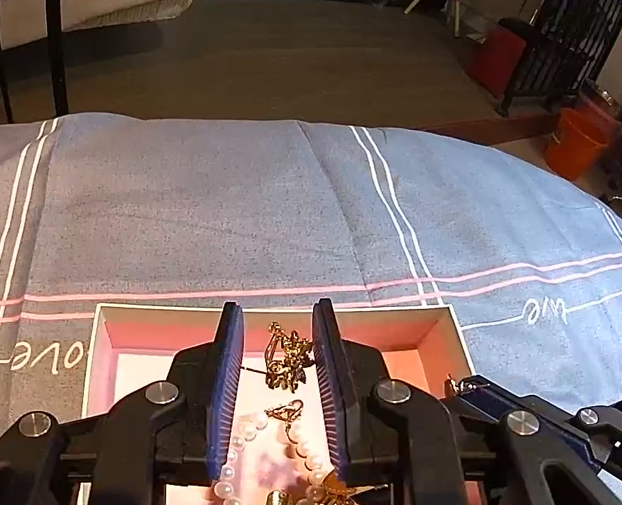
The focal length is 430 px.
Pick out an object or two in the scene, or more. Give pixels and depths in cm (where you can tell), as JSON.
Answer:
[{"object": "small gold chain ornament", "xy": [289, 355]}, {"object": "grey-blue striped bed cover", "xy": [210, 209], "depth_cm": 31.7}, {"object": "pink-lined box", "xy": [169, 331], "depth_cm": 21.8}, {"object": "pearl bracelet", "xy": [238, 499]}]

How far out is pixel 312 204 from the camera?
344 millimetres

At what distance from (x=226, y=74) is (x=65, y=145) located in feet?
4.21

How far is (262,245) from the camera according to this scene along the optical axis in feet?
1.01

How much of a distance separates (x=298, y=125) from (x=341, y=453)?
0.38 meters

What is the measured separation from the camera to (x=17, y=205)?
0.901ft

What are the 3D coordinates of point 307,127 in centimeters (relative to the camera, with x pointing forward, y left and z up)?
(41.6, 0.3, 12.6)

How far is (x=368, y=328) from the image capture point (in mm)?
247

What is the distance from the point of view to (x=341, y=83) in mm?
1601

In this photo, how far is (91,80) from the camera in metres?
1.27

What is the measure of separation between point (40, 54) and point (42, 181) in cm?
131.3

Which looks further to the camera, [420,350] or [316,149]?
[316,149]

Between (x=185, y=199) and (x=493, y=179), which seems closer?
(x=185, y=199)

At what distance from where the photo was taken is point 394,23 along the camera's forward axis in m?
2.27

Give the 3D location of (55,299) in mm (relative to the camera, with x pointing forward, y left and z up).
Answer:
(240, 165, -35)

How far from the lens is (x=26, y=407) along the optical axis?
19.2cm

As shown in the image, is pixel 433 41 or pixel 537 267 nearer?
pixel 537 267

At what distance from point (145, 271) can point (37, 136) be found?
18.0 centimetres
